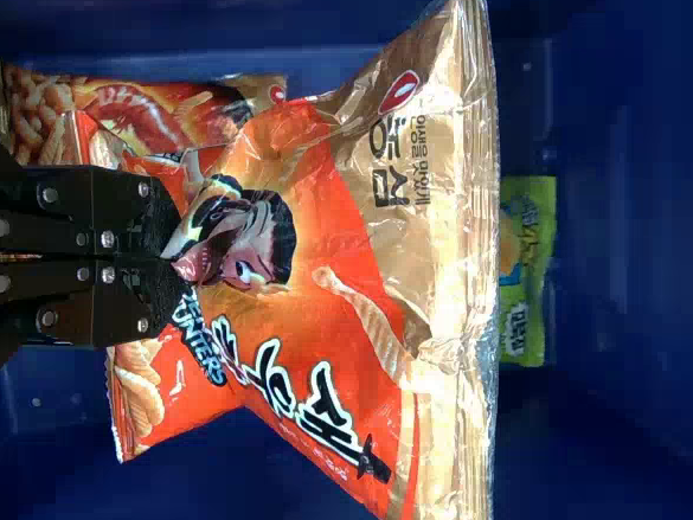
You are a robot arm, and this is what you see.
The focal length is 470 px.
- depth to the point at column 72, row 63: 23.5cm.
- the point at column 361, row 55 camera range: 24.0cm.
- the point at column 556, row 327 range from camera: 25.7cm.
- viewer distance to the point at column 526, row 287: 25.0cm.
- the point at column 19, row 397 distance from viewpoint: 24.0cm.
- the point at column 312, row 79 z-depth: 24.2cm.
